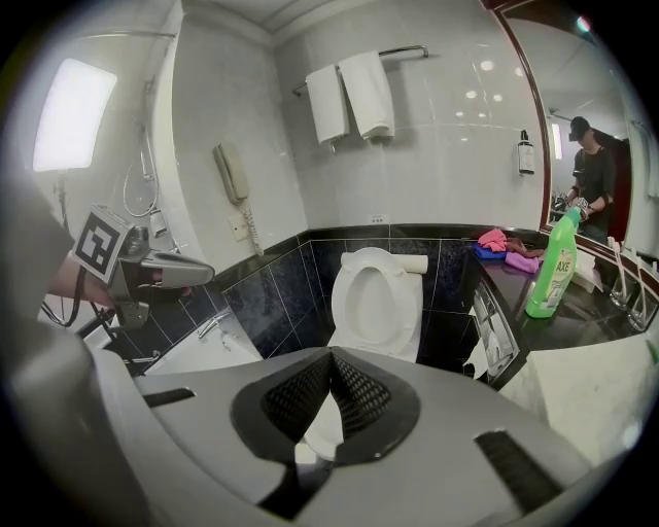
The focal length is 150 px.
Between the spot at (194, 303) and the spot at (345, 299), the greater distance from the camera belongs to the spot at (194, 303).
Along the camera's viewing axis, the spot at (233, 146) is 40.4 cm out.
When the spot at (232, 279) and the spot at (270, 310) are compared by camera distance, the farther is the spot at (270, 310).
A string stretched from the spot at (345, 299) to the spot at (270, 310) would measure 35.7 cm.
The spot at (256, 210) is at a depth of 59.0 cm.
